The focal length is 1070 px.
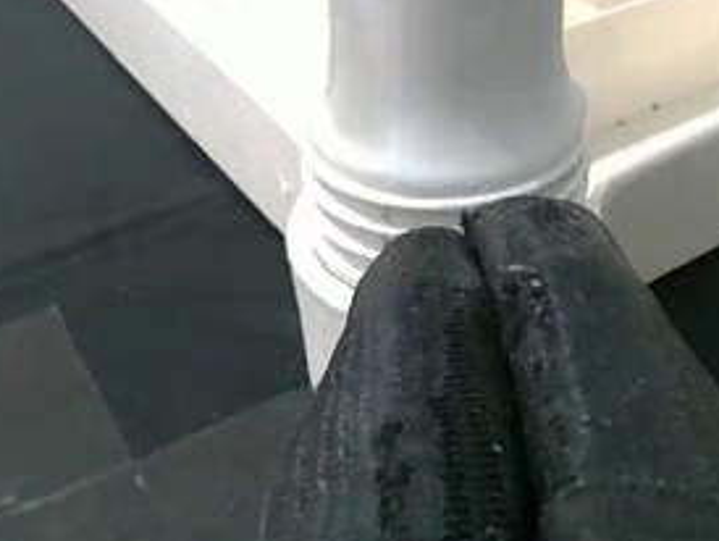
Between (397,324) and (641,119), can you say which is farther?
(641,119)

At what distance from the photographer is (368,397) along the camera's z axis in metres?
0.070

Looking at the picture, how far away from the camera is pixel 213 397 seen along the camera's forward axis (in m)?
0.188

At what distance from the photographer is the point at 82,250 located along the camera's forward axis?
0.219 metres

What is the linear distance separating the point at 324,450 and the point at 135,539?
0.107 m

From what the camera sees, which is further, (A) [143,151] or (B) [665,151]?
(A) [143,151]

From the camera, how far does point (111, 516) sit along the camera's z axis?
6.69 inches

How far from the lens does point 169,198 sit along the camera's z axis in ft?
0.761

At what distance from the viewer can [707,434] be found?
0.211 feet

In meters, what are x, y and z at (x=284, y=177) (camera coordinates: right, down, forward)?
(-0.014, -0.018, 0.199)

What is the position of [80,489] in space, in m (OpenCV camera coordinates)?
(-0.044, 0.034, 0.174)

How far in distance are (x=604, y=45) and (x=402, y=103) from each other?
3.22 inches

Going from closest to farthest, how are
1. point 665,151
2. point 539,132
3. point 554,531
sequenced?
point 554,531 < point 539,132 < point 665,151

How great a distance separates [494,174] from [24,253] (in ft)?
0.403

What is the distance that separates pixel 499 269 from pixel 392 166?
0.054 metres

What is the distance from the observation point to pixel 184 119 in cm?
24.3

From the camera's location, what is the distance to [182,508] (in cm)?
17.0

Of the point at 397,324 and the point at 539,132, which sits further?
the point at 539,132

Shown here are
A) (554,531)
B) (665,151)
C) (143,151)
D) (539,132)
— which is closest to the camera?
(554,531)

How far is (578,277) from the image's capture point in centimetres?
7.7

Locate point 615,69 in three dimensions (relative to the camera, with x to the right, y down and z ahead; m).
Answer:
(0.049, -0.039, 0.199)
